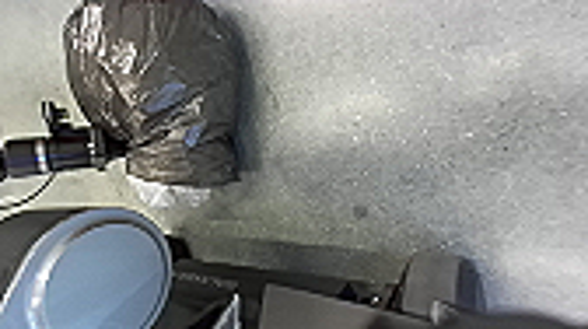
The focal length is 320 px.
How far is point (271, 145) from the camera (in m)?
0.531
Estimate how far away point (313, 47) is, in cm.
45.6
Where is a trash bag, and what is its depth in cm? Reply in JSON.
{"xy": [155, 57], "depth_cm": 42.1}
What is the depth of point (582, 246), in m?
0.335
